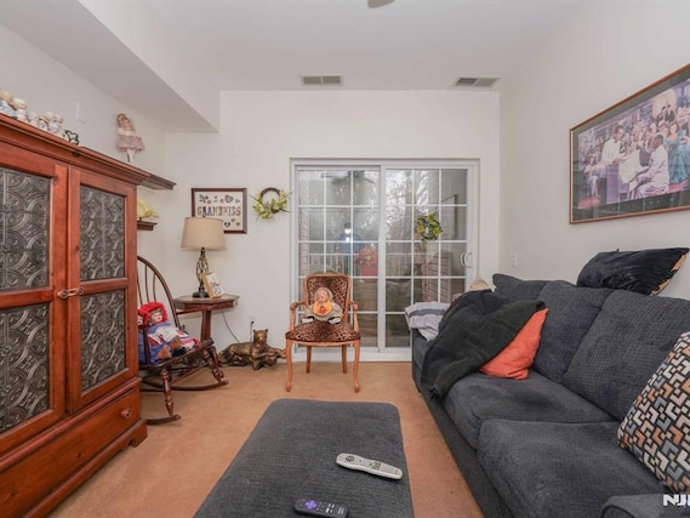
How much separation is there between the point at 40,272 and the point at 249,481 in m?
1.22

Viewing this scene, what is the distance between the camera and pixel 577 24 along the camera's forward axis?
2.16m

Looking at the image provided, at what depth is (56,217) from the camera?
4.64 feet

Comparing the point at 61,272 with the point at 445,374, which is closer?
the point at 61,272

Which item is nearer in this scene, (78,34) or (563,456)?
(563,456)

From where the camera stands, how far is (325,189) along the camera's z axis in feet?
11.4

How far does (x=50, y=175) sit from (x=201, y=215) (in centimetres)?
197

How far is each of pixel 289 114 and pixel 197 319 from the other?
233cm

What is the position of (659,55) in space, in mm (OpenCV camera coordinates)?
(1565, -1014, 1603)

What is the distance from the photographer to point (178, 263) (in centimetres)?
335

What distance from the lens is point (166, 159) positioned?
3.34 metres

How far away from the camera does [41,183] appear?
137cm

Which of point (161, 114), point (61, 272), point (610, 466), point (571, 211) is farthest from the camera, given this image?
point (161, 114)

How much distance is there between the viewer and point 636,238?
1735mm

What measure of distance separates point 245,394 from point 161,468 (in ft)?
2.89

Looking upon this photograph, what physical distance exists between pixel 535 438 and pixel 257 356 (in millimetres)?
2517

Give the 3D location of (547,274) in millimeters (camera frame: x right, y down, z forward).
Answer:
(1582, 124, 2520)

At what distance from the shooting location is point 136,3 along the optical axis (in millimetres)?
2058

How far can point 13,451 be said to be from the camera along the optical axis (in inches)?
48.1

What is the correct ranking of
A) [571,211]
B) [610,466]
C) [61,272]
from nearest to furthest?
1. [610,466]
2. [61,272]
3. [571,211]

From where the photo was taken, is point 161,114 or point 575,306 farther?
point 161,114

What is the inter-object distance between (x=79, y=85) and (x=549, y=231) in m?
3.61

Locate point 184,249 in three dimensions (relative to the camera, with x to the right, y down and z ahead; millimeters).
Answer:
(-1641, -99, 3350)
